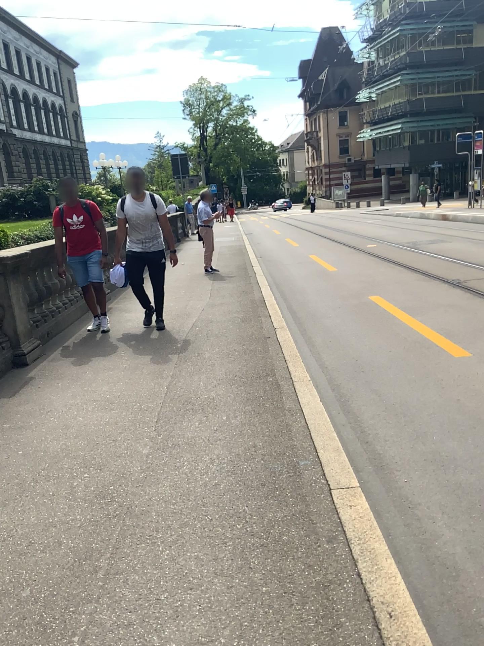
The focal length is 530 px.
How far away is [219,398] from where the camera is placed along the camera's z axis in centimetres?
419

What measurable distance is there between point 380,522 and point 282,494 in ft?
1.62

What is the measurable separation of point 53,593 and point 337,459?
163 centimetres

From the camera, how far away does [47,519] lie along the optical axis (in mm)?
2627

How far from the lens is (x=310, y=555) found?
2.23 m

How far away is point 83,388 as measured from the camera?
4.65 meters

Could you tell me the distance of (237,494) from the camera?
2762 millimetres

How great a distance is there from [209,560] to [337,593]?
1.81 feet

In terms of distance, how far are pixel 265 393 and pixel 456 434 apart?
4.70 ft

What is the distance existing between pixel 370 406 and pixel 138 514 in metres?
2.09

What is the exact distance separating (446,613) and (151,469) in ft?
5.61

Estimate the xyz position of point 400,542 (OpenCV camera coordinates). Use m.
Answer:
(0.72, 1.01, 2.39)

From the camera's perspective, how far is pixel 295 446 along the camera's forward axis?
10.7ft

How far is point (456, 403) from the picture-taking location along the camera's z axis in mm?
4055

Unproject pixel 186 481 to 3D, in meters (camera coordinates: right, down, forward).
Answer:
(-0.30, 0.91, 2.93)

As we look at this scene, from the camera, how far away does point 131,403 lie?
420 cm

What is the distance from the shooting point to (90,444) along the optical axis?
3490 millimetres

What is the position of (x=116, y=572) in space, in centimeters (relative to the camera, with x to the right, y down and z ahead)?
(-51, 105, 219)
